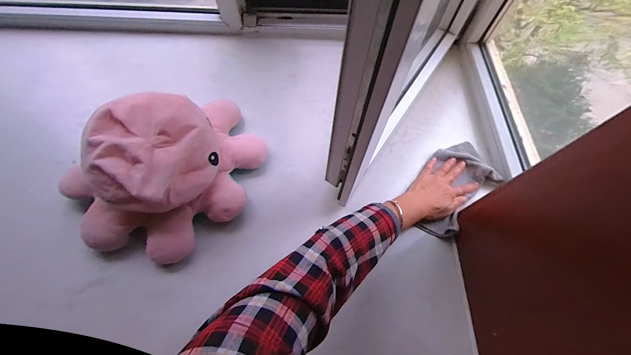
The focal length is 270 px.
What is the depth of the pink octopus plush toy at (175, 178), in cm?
46.9
